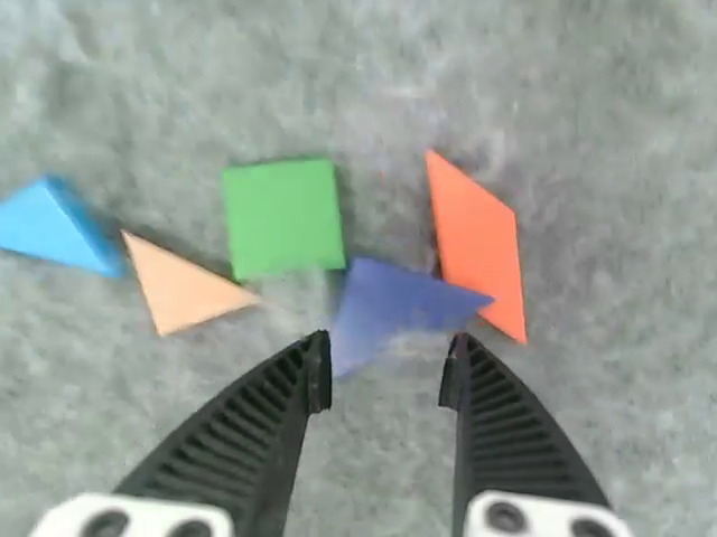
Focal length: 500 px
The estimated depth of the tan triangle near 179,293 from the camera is 16cm.
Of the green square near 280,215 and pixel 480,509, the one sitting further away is the green square near 280,215.
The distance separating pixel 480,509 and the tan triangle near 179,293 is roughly 12cm.
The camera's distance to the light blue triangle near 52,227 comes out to 15cm.
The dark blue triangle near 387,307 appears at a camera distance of 17cm.
